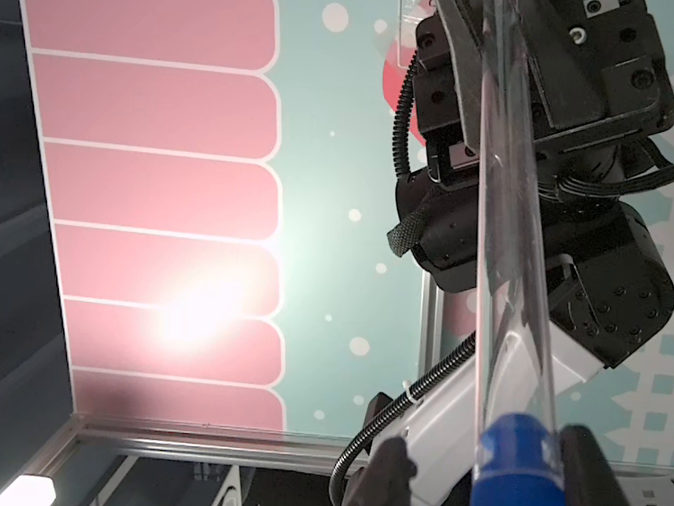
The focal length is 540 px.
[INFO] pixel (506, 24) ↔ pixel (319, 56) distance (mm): 529
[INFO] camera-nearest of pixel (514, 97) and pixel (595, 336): pixel (514, 97)
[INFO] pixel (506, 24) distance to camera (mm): 152
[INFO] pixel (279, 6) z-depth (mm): 644
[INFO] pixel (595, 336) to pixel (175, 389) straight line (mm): 730
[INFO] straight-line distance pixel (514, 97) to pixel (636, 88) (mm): 74
